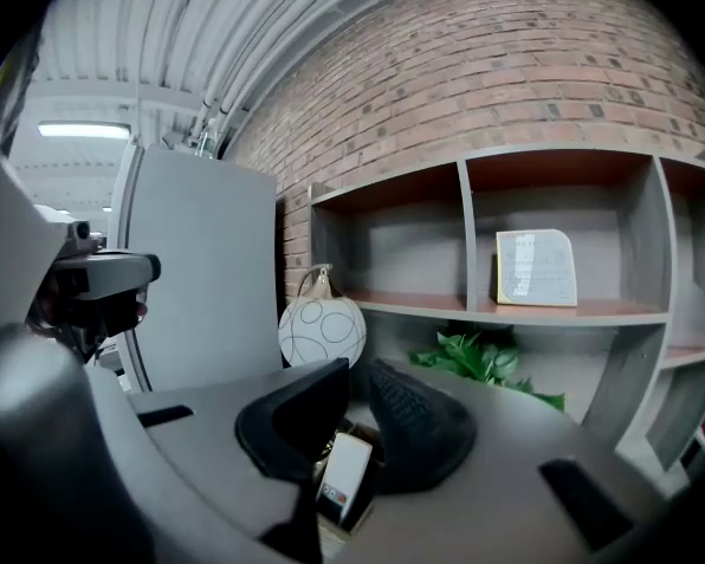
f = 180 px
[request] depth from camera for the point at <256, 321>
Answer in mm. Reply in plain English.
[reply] Relative to the camera, the point at <256, 321> sits at a depth of 613 millimeters.
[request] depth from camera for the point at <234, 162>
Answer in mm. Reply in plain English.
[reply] Relative to the camera, the point at <234, 162> sits at a depth of 1319 millimeters.
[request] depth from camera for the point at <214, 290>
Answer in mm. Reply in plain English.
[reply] Relative to the camera, the point at <214, 290> sits at a depth of 496 millimeters.
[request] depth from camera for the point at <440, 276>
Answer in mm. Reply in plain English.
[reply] Relative to the camera, the point at <440, 276> sits at a depth of 345 millimeters.
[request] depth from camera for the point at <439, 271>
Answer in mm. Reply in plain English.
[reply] Relative to the camera, the point at <439, 271> sits at a depth of 346 millimeters.
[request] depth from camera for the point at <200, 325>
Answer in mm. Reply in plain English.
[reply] Relative to the camera, the point at <200, 325> sits at a depth of 460 millimeters.
